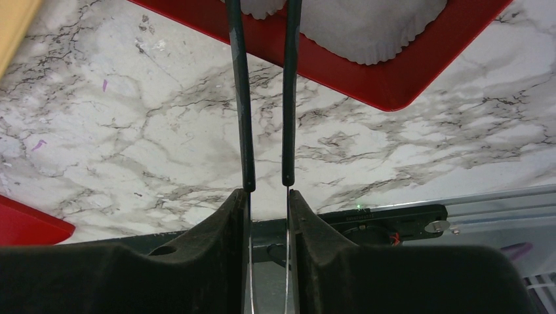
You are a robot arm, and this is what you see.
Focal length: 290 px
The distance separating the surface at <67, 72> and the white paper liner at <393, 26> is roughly nine inches.
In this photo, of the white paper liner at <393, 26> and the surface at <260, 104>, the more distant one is the surface at <260, 104>.
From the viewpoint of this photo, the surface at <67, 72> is eight inches away.
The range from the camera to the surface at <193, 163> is eleven inches.
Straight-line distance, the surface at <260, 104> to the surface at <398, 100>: four inches.
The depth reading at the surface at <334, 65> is six inches.
